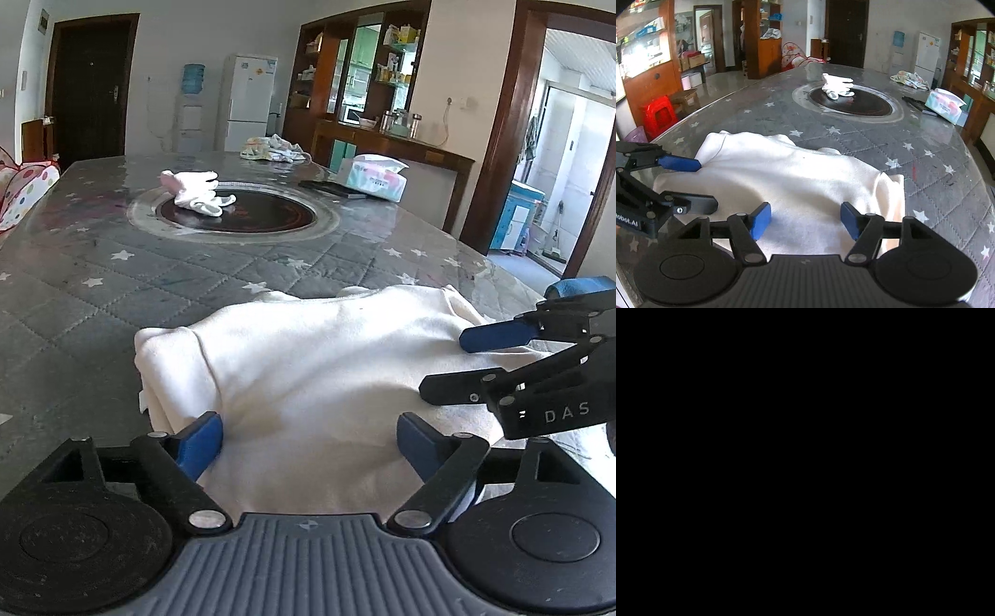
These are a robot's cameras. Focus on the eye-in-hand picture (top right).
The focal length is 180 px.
Question: Find the real distance, not the image one, between the red stool at [659, 114] and the point at [817, 42]. Report lengths in inches. Just the number.
Answer: 134.1

Question: Find the real distance, not the image one, between the point at [715, 165] and the point at [666, 167]. Report lengths in inches. Just the number.
Answer: 2.6

Question: Find the real distance, not the image one, between the point at [909, 225] and the point at [695, 295]. Report lengths in inches. Just the number.
Answer: 3.7

Question: Find the real distance, not the image one, between the point at [847, 120] and the point at [865, 28]. Report lengths in inches. Just the number.
Answer: 170.8

Question: closer to camera: the point at [847, 120] or the red stool at [659, 114]?
Answer: point at [847, 120]

Question: Tell me the distance between the camera and the point at [715, 165]. Report lengths in inches. Just the number.
Answer: 7.9

